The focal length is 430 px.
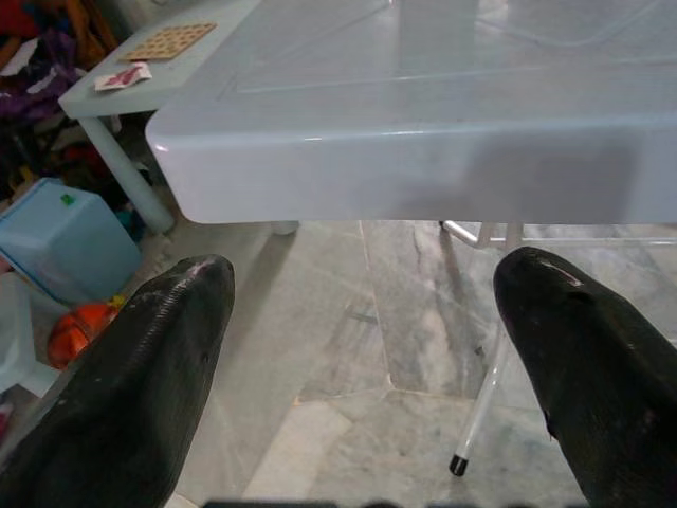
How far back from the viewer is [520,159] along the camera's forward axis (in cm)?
14.9

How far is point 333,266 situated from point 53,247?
25.88 inches

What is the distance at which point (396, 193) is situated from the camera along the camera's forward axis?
0.542 feet

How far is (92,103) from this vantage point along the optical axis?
1010mm

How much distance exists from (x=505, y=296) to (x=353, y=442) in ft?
2.660

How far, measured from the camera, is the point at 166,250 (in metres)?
1.293

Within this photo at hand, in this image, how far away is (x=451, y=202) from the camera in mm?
163

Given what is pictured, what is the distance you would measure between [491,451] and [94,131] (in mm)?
1158

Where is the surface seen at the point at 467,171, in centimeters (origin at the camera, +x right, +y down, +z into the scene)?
(4.6, -3.0, 15.6)

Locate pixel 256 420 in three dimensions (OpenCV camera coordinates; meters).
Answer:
(-0.178, 0.347, 0.896)

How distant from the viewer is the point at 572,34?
0.637 ft

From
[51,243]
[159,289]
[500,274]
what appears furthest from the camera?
[51,243]

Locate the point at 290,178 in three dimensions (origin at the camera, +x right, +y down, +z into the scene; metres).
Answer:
(-0.021, -0.031, 0.173)

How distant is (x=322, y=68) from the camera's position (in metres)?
0.217

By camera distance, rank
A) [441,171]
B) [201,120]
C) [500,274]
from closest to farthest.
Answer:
[500,274] < [441,171] < [201,120]

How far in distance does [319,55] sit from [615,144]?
15.5cm

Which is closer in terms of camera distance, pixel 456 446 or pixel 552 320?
pixel 552 320

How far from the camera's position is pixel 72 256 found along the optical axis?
1.032m

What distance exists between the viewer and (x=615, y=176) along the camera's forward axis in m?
0.143

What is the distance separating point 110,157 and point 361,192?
3.859ft

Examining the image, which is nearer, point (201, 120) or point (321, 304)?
point (201, 120)

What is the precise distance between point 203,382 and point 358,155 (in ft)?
0.352
